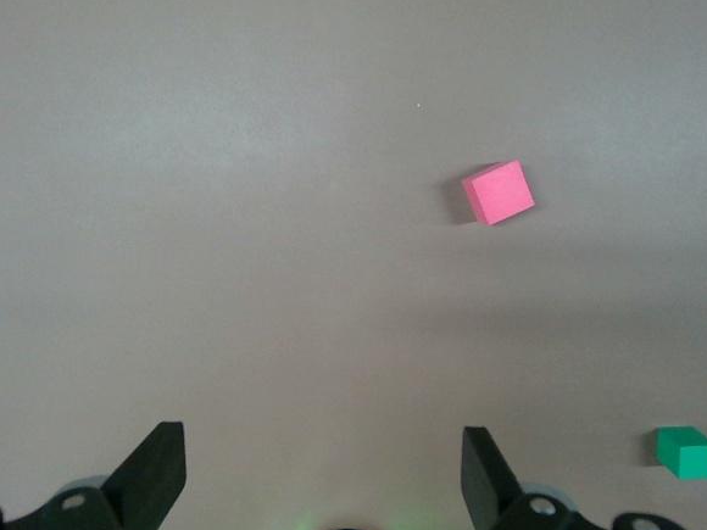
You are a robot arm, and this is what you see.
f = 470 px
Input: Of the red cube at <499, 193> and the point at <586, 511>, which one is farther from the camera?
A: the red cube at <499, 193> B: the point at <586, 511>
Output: B
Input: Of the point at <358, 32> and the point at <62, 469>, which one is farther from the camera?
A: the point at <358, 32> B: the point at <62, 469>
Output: B
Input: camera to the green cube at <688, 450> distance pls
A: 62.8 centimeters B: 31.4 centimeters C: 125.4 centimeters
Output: A
